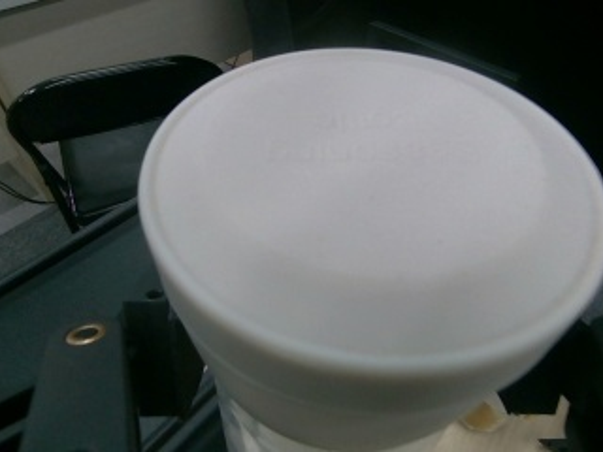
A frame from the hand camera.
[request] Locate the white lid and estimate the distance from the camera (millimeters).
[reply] (375, 217), 62 millimeters
